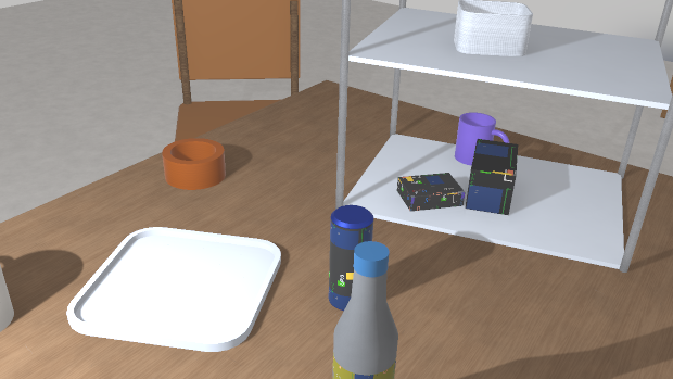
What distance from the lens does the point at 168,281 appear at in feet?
2.911

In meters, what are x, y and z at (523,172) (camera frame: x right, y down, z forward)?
(0.346, -0.032, 1.194)

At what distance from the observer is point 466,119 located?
48.46 inches

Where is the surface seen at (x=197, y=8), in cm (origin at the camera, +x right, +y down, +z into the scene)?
(-45.9, -60.0, 222.2)

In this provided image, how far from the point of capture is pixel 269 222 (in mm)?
1032

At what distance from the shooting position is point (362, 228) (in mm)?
781

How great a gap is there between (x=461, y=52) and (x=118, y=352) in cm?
62.5

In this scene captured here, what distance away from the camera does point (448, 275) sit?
91.9 centimetres

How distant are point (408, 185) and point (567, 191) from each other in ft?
0.957

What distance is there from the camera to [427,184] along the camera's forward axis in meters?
1.084

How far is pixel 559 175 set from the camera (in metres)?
1.186

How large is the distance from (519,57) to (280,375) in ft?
1.885

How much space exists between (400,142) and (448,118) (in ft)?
0.625

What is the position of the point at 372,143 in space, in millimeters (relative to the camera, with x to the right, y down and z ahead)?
(73, -90, 1298)

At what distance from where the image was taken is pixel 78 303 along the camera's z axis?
835 millimetres

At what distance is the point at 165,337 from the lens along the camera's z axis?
0.778m
